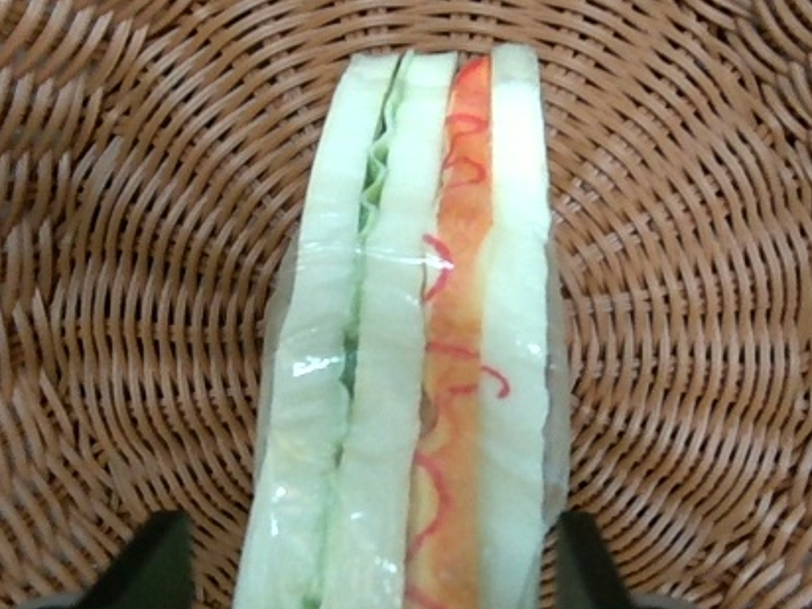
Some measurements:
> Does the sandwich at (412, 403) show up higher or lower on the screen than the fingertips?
Higher
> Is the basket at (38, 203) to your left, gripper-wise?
Yes
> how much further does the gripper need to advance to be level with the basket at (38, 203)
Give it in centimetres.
5.5cm
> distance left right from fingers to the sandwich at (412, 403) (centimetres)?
Right by 0.8cm
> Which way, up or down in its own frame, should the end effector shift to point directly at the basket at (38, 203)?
Up
